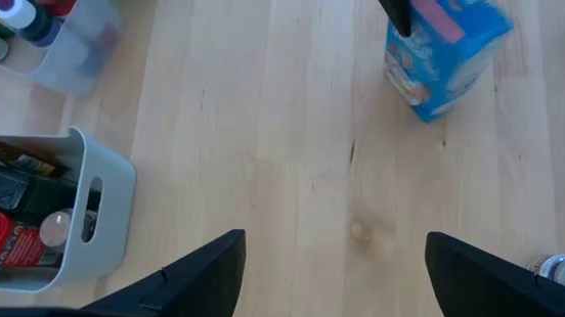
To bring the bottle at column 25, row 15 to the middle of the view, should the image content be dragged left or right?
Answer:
right
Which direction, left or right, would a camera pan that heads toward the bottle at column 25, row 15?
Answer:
left
